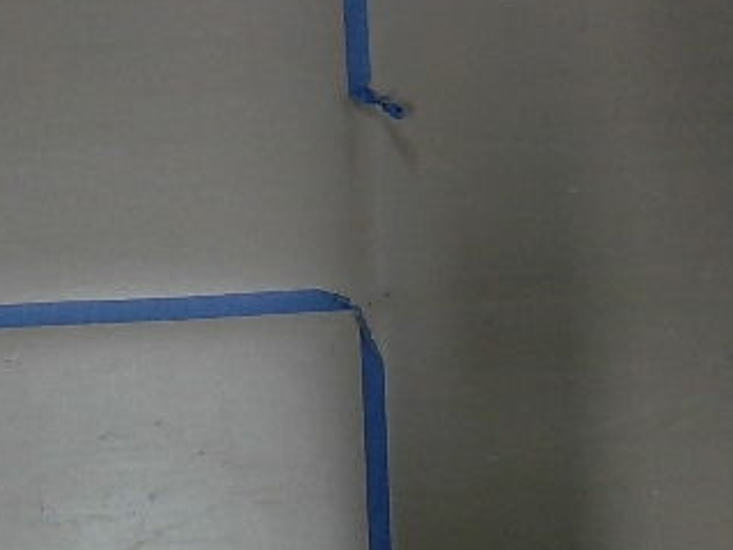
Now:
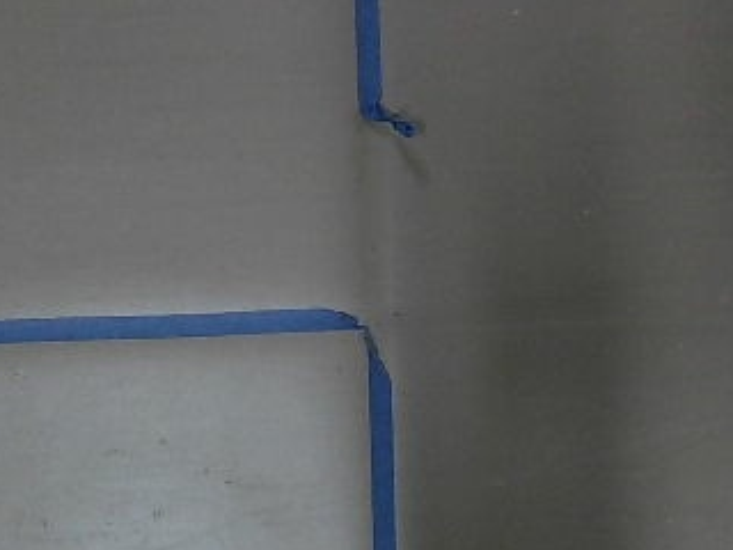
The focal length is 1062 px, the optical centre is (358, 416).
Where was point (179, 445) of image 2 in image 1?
[174, 427]
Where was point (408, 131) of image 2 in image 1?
[398, 113]
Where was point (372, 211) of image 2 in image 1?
[362, 193]
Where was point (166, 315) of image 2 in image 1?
[159, 298]
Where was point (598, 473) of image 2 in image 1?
[586, 447]
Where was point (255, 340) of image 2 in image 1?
[248, 322]
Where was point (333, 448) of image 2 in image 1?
[326, 427]
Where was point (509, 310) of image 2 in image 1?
[498, 289]
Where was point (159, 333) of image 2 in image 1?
[152, 316]
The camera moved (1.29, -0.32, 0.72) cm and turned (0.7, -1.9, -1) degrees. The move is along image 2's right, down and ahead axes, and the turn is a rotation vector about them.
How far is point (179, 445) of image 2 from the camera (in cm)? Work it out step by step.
Same point in image 1: (174, 427)
Lens distortion: small
With the camera's turn undone = (174, 427) rotated by (-0.7, 1.9, 1) degrees = (210, 437)
Parallax in x = 210 − 179 = 31 px
Pixels from centre = 210 − 358 = -148 px
Depth = (focal length × move right − pixels from centre × move ahead) / parallax = (1062 × 1.29 − (-148) × 0.72) / 31 = (1369.98 − (-106.56)) / 31 = 1476.54 / 31 = 47.6 cm
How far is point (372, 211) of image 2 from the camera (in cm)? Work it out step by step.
Same point in image 1: (362, 193)
Lens distortion: small
With the camera's turn undone = (362, 193) rotated by (-0.7, 1.9, 1) degrees = (401, 207)
Parallax in x = 401 − 372 = 29 px
Pixels from centre = 401 − 358 = 43 px
Depth = (focal length × move right − pixels from centre × move ahead) / parallax = (1062 × 1.29 − 43 × 0.72) / 29 = (1369.98 − 30.96) / 29 = 1339.02 / 29 = 46.2 cm
